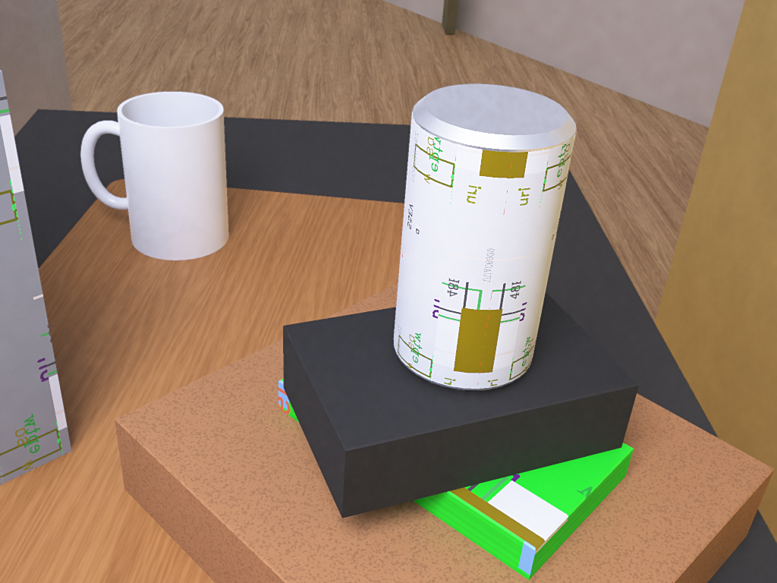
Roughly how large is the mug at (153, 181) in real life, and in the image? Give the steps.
Actual span ≈ 13.2 cm
Endpoints: (150, 93), (157, 257)
Span in pixels = √((157 - 150)² + (257 - 93)²) = 164 px
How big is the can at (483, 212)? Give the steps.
Actual span ≈ 13.2 cm
Endpoints: (464, 390), (498, 85)
Span in pixels = √((498 - 464)² + (390 - 85)²) = 307 px
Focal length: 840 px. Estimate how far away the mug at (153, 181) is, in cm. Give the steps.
Depth = focal length · actual span / span in pixels = 840 · 13.2 / 164 = 67.6 cm
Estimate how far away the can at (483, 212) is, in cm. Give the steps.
Depth = focal length · actual span / span in pixels = 840 · 13.2 / 307 = 36.1 cm
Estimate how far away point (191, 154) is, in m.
0.63
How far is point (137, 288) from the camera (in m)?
0.64
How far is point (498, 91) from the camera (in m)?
0.36
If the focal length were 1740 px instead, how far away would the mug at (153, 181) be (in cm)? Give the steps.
Depth = focal length · actual span / span in pixels = 1740 · 13.2 / 164 = 140.0 cm
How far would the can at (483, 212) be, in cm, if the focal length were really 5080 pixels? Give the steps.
Depth = focal length · actual span / span in pixels = 5080 · 13.2 / 307 = 218.4 cm
